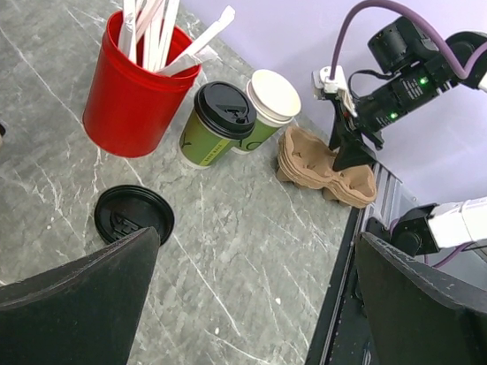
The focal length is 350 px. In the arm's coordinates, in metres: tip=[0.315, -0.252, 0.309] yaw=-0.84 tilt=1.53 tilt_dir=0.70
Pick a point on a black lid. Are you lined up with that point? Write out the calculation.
Black lid: pixel (126, 209)
Spot straight below the gripper: (113, 359)
Offset right in the picture: about -0.032 m (measured in the arm's xy plane; from this camera angle, the point appears right of the landing spot)
Offset up in the picture: about 0.163 m
Picture right, in the arm's axes = (cos(yaw), sin(yaw)) = (cos(-0.84), sin(-0.84)) = (0.667, -0.745)
Picture up, in the arm's axes = (-sin(yaw), cos(yaw)) = (0.745, 0.667)
Move = offset right * picture right + offset up * picture up = -0.032 * (0.667, -0.745) + 0.163 * (0.745, 0.667) = (0.100, 0.133) m
Goal = tip + move = (0.315, -0.252) + (0.100, 0.133) = (0.415, -0.119) m
Length of the move = sqrt(0.100^2 + 0.133^2) = 0.166 m
Lined up (within 0.02 m)? 0.166 >= 0.02, so no
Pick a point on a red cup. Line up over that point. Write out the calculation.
Red cup: pixel (133, 104)
Spot straight below the gripper: (113, 359)
Offset right in the picture: about -0.066 m (measured in the arm's xy plane; from this camera angle, the point appears right of the landing spot)
Offset up in the picture: about 0.245 m
Picture right, in the arm's axes = (cos(yaw), sin(yaw)) = (cos(-0.84), sin(-0.84)) = (0.667, -0.745)
Picture up, in the arm's axes = (-sin(yaw), cos(yaw)) = (0.745, 0.667)
Move = offset right * picture right + offset up * picture up = -0.066 * (0.667, -0.745) + 0.245 * (0.745, 0.667) = (0.139, 0.213) m
Goal = tip + move = (0.315, -0.252) + (0.139, 0.213) = (0.454, -0.039) m
Length of the move = sqrt(0.139^2 + 0.213^2) = 0.254 m
Lined up already (within 0.02 m)? 0.254 >= 0.02, so no
